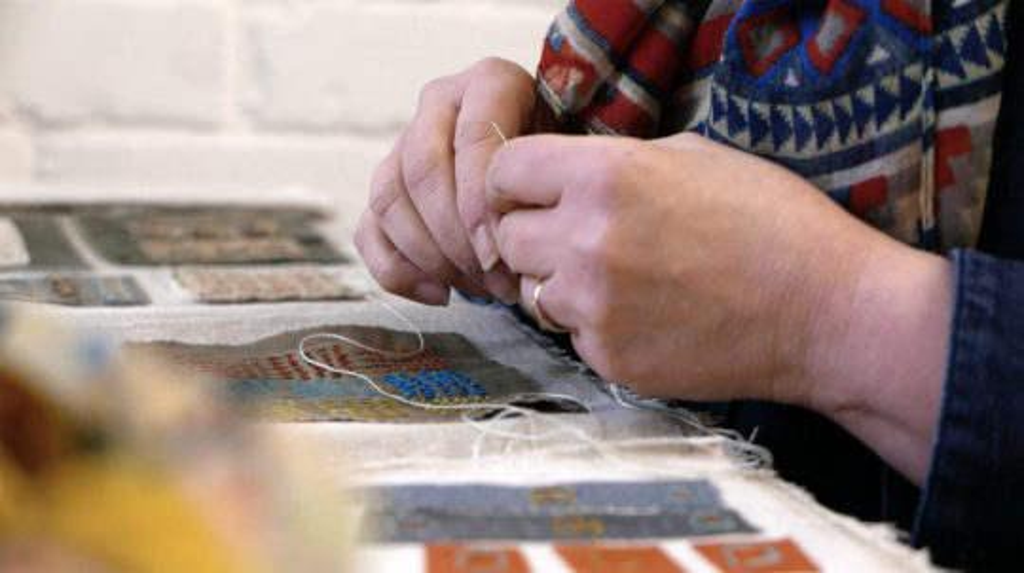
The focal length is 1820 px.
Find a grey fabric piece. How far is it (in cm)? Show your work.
Position in the image: (548, 511)
Edge pixels: (366, 518), (738, 515)
Apparent span = sqrt((738 - 366)^2 + (518 - 515)^2) = 372 px
Physical span: about 11.0 cm
Distance = focal length * physical span / apparent span = 1820 * 11.0 / 372 = 53.8 cm
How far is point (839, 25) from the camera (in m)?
0.629
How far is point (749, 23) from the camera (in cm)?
65.5
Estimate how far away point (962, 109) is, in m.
0.620
